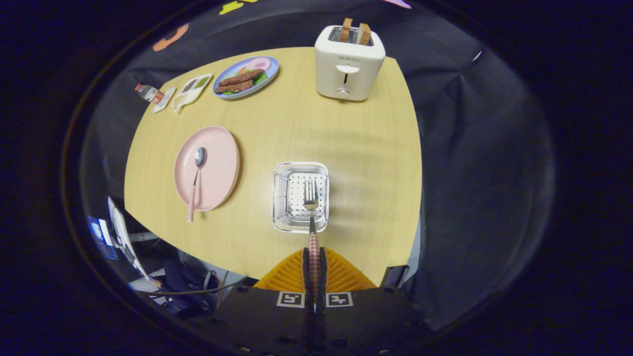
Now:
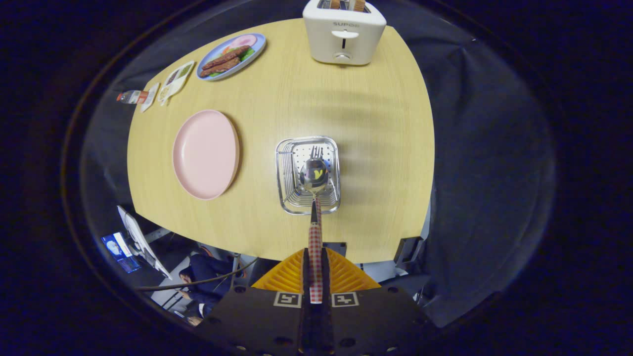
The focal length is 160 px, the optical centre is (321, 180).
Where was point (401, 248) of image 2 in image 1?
[387, 275]
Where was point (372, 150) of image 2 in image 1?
[362, 181]
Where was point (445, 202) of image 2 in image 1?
[434, 236]
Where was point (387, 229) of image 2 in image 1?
[372, 257]
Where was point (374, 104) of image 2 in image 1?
[367, 139]
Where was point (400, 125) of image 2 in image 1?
[390, 159]
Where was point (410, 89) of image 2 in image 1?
[402, 125]
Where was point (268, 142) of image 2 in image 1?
[267, 166]
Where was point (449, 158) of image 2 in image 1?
[440, 193]
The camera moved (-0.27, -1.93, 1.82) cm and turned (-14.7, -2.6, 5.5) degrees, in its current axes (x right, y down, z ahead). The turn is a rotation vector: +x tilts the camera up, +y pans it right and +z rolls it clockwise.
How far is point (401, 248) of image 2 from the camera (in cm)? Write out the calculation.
Match in image 1: (387, 275)
Lens distortion: too large to triangulate
Depth ≈ 28.7 cm
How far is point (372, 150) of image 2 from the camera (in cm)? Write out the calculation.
Match in image 1: (362, 181)
Lens distortion: too large to triangulate
Depth ≈ 27.1 cm
